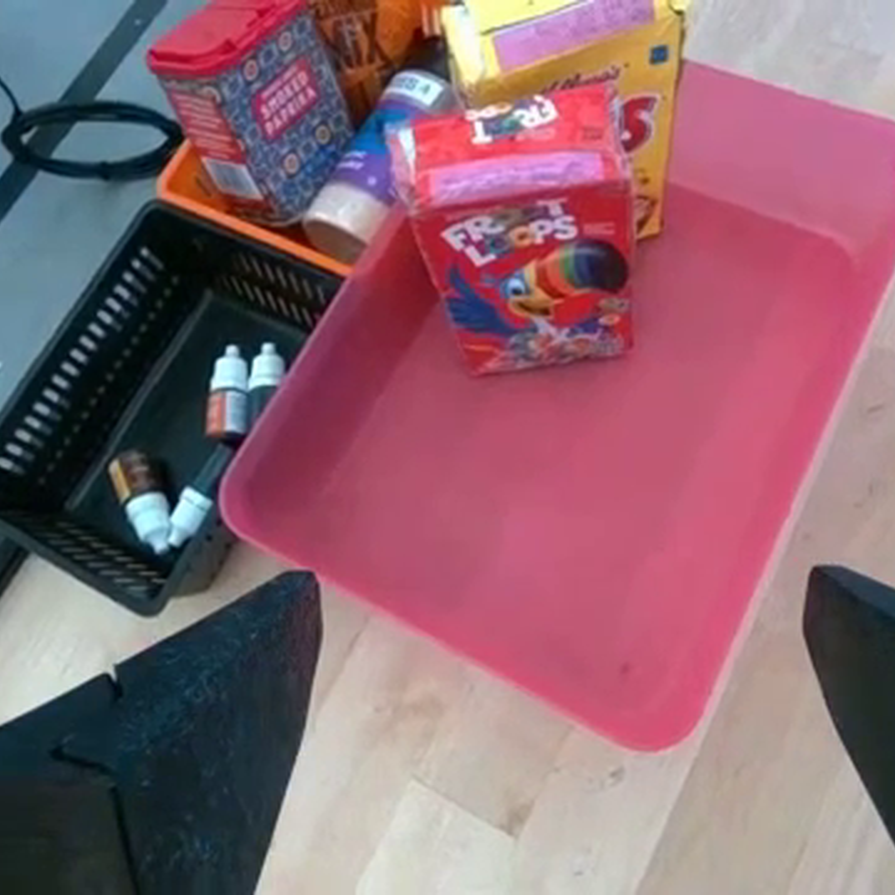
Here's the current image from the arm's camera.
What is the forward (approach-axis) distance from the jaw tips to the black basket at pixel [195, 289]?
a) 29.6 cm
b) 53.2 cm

a)

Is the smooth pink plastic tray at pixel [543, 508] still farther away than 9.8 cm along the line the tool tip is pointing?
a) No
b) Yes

b)

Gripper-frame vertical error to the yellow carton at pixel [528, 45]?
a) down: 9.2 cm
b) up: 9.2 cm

b)

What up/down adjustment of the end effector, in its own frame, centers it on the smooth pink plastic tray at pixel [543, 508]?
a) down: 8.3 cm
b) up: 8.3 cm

a)

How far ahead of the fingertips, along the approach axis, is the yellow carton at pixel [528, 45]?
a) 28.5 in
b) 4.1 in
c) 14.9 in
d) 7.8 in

d)

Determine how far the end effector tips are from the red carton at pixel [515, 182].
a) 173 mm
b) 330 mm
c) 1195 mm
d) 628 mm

a)

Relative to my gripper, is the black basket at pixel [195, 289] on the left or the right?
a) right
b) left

b)

